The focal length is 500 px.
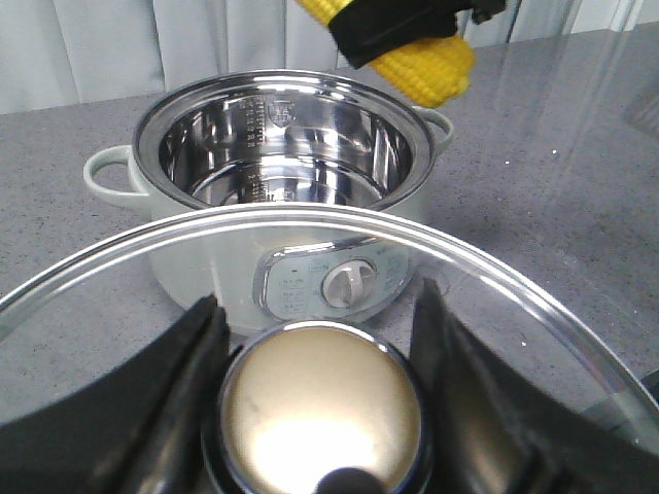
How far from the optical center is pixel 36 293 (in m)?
0.16

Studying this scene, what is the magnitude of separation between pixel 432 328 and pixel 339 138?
40.0 cm

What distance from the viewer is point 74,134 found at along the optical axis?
2.076ft

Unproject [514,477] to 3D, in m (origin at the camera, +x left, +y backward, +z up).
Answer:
(-0.025, -0.069, -0.034)

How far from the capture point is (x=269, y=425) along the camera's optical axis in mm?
89

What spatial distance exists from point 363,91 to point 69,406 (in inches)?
16.96

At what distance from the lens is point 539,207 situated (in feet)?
1.88

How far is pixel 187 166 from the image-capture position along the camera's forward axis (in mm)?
445

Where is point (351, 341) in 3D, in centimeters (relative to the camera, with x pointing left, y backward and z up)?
(-0.4, -10.2, -2.4)

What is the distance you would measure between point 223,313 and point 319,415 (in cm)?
3.3

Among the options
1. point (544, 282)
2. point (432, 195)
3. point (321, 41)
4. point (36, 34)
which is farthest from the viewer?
point (321, 41)

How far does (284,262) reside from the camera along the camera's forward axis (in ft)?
0.99

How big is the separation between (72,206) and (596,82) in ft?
2.71

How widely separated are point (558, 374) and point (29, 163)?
0.58m

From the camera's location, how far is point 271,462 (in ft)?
0.28

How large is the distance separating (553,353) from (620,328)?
73 mm

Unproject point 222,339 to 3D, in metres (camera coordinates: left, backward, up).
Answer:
(0.023, -0.107, -0.024)

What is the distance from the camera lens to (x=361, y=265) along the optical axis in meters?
0.33

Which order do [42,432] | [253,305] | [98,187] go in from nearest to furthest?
1. [42,432]
2. [253,305]
3. [98,187]

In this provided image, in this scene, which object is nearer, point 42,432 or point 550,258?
point 42,432

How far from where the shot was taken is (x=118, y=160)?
0.39 metres

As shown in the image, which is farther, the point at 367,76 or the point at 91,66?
the point at 367,76

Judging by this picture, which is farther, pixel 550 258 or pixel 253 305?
pixel 550 258
